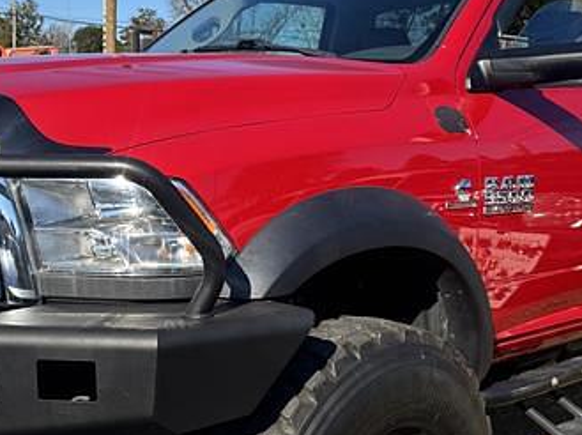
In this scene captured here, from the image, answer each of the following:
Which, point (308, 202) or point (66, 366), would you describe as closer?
point (66, 366)

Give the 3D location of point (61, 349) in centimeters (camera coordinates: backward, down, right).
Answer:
(-209, 27, -48)

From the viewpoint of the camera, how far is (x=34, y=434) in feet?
7.06

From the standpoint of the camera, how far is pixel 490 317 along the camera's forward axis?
3.24 meters

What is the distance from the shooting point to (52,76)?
2.75 meters

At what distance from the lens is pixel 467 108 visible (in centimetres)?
323

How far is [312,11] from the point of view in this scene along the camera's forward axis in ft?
12.6

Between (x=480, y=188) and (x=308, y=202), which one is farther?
(x=480, y=188)

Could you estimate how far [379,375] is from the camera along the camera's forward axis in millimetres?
2545

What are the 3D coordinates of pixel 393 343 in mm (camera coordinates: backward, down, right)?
(-2641, 331, 267)

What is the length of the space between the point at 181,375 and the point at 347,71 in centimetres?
128

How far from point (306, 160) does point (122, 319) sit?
0.72 meters

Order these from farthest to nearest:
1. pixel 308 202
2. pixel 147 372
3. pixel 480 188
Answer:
pixel 480 188
pixel 308 202
pixel 147 372

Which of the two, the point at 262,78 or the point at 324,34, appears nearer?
the point at 262,78

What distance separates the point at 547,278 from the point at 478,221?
0.55 metres

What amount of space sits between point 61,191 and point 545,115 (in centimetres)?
189

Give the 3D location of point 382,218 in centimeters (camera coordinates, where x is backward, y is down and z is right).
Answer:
(-273, 0, 25)

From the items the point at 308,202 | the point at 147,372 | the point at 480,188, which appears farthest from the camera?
the point at 480,188

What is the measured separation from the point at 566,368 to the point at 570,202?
64 cm

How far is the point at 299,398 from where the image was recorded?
96.1 inches

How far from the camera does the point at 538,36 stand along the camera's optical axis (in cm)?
387

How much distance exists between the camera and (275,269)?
2.42 metres

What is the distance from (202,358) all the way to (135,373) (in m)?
0.15
